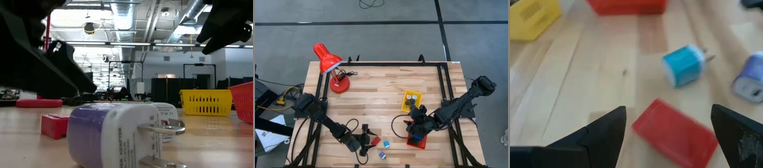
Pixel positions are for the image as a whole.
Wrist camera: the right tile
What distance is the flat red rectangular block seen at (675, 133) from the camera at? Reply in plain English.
0.124 m or so.

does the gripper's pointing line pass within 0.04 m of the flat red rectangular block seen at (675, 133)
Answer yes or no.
Yes

